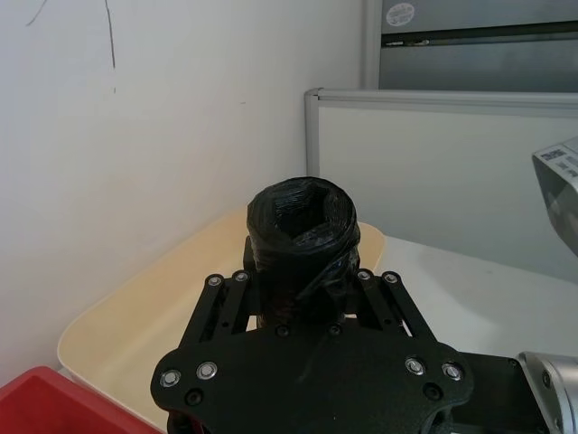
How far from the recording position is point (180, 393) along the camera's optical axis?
0.323ft

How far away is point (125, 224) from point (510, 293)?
1.978 ft

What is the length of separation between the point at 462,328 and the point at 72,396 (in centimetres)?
47.8

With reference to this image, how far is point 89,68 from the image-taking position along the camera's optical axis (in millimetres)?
382

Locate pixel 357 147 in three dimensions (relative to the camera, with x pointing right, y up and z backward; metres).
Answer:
(0.145, 0.149, -0.752)

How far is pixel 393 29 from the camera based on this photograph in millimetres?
926

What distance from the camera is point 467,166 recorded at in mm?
650

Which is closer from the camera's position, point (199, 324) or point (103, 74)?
point (199, 324)

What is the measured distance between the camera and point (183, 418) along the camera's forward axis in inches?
3.85

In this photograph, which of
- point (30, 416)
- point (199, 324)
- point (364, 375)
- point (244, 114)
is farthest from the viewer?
point (244, 114)

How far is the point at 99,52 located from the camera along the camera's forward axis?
38.6cm

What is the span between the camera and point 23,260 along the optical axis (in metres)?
0.359

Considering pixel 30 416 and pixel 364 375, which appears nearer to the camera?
pixel 364 375

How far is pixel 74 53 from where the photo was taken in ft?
1.200

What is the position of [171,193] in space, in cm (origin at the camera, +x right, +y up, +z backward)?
(-17.2, 3.7, -52.0)

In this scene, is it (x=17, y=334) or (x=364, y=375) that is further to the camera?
(x=17, y=334)

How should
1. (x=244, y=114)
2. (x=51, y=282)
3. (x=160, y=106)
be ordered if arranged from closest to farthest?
(x=51, y=282) → (x=160, y=106) → (x=244, y=114)

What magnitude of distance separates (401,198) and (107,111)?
1.853 feet

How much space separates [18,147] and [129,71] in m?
0.151

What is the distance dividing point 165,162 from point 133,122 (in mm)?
74

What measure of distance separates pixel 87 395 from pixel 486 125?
66.6 centimetres

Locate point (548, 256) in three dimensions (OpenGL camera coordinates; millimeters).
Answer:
(471, -69, -637)

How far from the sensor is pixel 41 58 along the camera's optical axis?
34.2 cm
